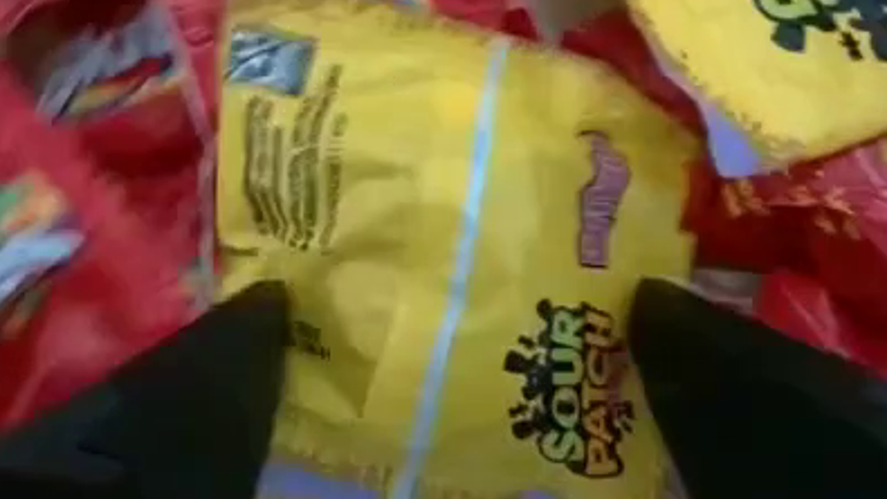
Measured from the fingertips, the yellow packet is 2.0 cm away.
